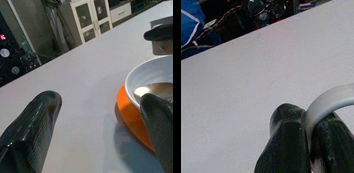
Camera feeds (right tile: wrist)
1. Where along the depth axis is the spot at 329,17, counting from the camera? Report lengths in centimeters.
About 40.7 cm from the camera.
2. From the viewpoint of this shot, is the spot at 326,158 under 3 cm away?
no
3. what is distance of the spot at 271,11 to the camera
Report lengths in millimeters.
Its depth is about 701 mm.
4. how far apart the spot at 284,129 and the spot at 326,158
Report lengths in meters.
0.016 m
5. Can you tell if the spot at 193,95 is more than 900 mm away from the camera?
no
